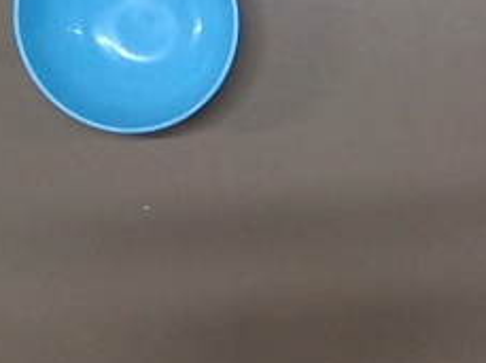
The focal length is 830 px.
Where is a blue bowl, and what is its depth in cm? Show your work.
Position in the image: (124, 1)
Endpoints: (15, 19), (238, 19)
Span in pixels = 238 − 15 = 223 px
Physical span ≈ 13.6 cm
Distance from the camera = focal length × physical span / span in pixels = 830 × 13.6 / 223 = 50.6 cm
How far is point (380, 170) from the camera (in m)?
0.56
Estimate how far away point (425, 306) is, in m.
0.58
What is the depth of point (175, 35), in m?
0.54
